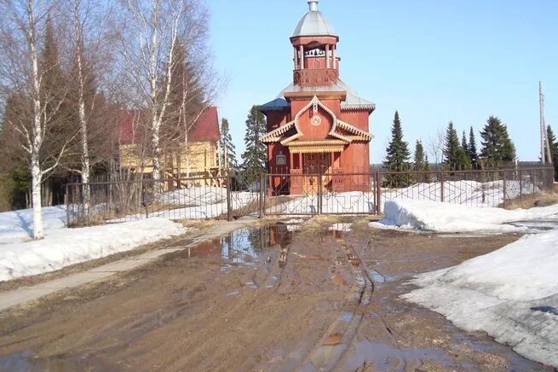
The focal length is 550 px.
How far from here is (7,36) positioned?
47.8 ft

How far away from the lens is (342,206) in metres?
26.9

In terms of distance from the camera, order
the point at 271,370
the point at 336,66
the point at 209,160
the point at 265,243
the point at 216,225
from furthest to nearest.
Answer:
1. the point at 209,160
2. the point at 336,66
3. the point at 216,225
4. the point at 265,243
5. the point at 271,370

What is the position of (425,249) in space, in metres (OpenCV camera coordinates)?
(3.53, 1.53, 13.27)

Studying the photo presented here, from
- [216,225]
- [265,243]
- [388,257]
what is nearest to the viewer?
[388,257]

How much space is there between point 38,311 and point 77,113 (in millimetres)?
14086

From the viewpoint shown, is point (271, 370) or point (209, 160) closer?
point (271, 370)

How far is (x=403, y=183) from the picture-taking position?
147ft

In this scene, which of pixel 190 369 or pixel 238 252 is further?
pixel 238 252

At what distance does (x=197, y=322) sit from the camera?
7323 millimetres

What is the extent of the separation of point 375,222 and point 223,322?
47.2 ft

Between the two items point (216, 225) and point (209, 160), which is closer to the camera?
point (216, 225)

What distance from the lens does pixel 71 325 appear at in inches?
292

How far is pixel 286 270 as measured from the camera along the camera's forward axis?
1119cm

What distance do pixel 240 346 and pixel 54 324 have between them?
291 cm

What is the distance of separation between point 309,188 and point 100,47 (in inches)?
789

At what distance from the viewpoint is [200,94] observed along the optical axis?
1404 inches

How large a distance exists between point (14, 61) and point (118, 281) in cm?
907

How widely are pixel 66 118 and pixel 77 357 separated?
52.6ft

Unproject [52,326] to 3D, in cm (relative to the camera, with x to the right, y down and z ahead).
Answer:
(-299, 185, 741)

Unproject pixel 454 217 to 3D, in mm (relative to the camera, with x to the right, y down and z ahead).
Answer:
(5774, 1023, 18092)

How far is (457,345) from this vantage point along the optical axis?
593 cm

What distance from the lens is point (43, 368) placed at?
5.73 m
